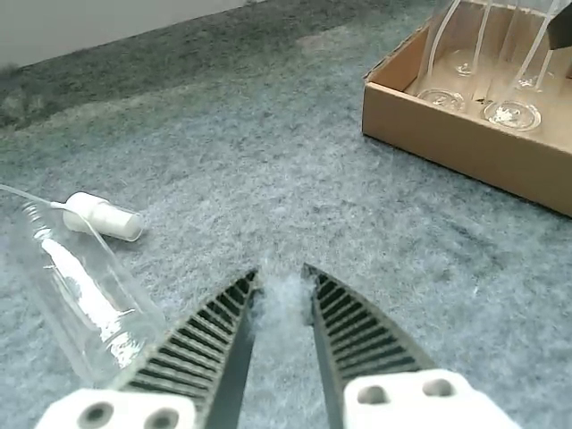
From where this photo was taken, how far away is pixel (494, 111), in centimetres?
29.5 centimetres

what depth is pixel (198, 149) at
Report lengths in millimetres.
291 millimetres

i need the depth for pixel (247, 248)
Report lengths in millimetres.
233 millimetres

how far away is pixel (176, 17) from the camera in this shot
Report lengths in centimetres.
41.4 centimetres

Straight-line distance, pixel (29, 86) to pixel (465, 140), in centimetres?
36.1 centimetres

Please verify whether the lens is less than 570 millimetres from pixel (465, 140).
yep

